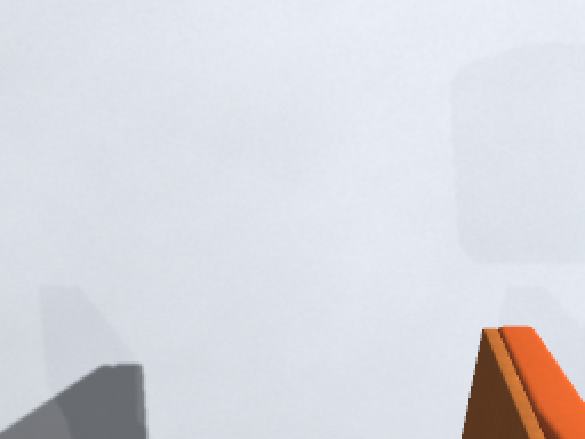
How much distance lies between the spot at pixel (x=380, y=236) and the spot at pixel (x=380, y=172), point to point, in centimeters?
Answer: It's about 1.3 cm.
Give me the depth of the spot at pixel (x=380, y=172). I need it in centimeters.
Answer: I'd say 17.3 cm.
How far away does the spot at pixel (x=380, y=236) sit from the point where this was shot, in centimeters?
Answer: I'd estimate 17.9 cm.
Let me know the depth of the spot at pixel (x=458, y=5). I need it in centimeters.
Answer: The spot at pixel (x=458, y=5) sits about 16.0 cm away.
